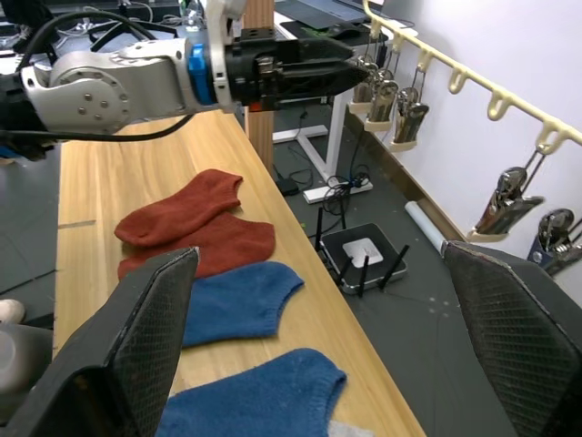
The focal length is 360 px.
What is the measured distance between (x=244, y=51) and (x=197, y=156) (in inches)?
12.83

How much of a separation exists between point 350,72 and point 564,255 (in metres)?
0.200

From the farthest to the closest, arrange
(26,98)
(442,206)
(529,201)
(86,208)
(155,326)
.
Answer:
(442,206) > (86,208) > (26,98) > (529,201) > (155,326)

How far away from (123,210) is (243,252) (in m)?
0.192

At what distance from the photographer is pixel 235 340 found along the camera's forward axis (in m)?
0.368

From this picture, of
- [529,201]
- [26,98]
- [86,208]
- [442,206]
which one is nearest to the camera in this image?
[529,201]

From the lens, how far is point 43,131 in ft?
0.897

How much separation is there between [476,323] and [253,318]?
31.0 cm

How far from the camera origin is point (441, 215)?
4.219 ft

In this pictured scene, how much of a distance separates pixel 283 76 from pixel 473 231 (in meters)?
0.185

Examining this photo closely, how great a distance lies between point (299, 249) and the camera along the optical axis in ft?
1.482

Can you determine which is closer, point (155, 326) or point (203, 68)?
point (155, 326)

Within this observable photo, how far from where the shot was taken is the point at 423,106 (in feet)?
0.885

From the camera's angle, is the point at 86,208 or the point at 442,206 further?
the point at 442,206

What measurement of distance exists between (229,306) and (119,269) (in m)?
0.139

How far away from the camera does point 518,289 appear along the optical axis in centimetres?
7.2

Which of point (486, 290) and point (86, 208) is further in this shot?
point (86, 208)

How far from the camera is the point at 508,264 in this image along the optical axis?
7.8 centimetres

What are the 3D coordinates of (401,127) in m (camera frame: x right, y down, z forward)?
(0.089, -0.070, 0.285)

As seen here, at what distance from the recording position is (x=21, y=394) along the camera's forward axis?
1.161ft

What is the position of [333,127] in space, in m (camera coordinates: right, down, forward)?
(0.164, -0.332, 1.362)

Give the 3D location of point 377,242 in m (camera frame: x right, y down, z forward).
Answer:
(0.300, 0.095, 1.219)

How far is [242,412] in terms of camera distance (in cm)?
31.2
